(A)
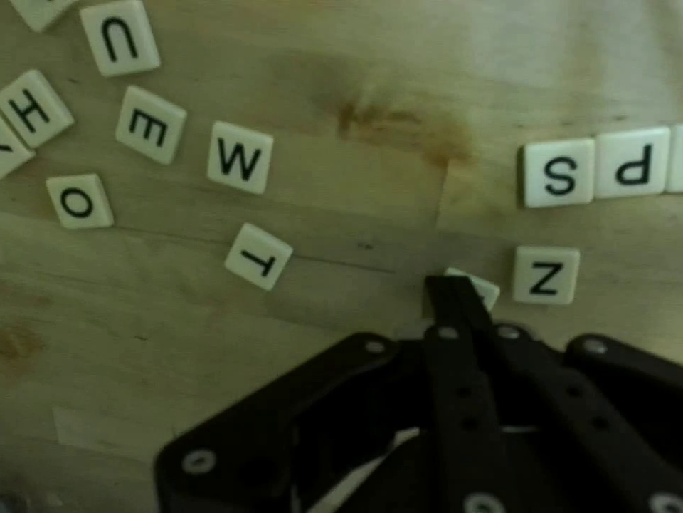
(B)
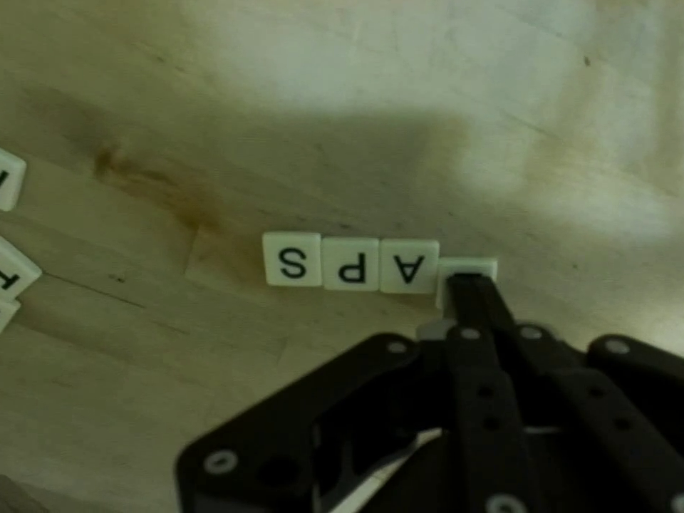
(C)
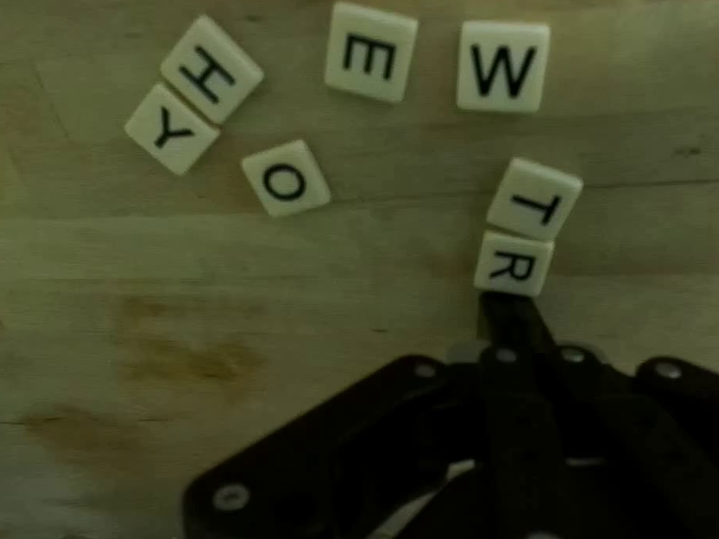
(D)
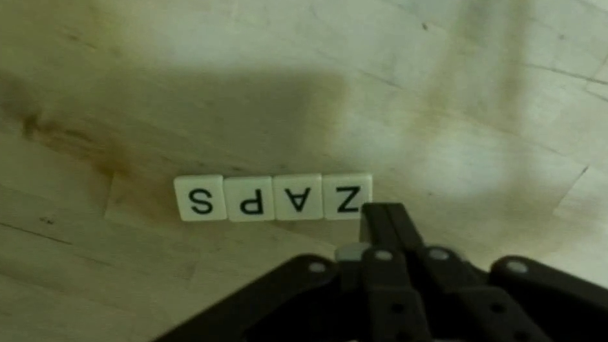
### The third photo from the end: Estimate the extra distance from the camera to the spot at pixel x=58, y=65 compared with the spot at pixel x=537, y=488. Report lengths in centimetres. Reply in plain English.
The difference in camera distance, the spot at pixel x=58, y=65 minus the spot at pixel x=537, y=488, is 8.1 centimeters.

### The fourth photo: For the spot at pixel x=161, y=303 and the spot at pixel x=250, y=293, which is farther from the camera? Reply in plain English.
As for the spot at pixel x=161, y=303 and the spot at pixel x=250, y=293, the farther away is the spot at pixel x=161, y=303.

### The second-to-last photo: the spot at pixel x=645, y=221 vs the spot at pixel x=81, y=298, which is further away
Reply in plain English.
Comparing how far the spot at pixel x=645, y=221 and the spot at pixel x=81, y=298 are from the camera, the farther is the spot at pixel x=81, y=298.

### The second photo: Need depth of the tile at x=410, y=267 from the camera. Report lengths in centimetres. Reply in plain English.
In camera coordinates, the tile at x=410, y=267 has a depth of 17.0 centimeters.

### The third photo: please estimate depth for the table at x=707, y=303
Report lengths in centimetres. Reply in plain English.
The range from the camera to the table at x=707, y=303 is 15.5 centimeters.

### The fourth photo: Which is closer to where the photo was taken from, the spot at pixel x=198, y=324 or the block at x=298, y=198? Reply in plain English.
From the camera's viewpoint, the closer of the spot at pixel x=198, y=324 and the block at x=298, y=198 is the spot at pixel x=198, y=324.

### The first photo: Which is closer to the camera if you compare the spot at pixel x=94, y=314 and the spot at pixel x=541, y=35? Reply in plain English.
Comparing the spot at pixel x=94, y=314 with the spot at pixel x=541, y=35, the nearer to the camera is the spot at pixel x=541, y=35.

